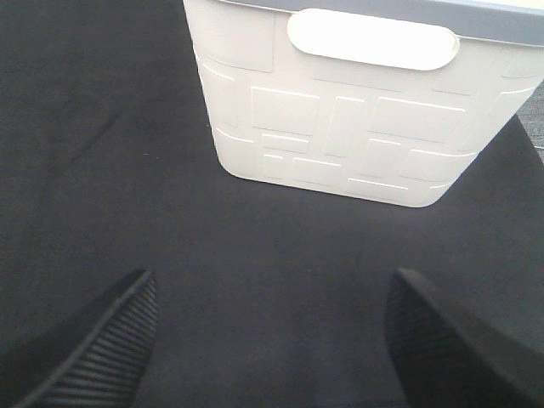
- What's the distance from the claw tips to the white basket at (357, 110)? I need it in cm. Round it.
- About 19 centimetres straight-line.
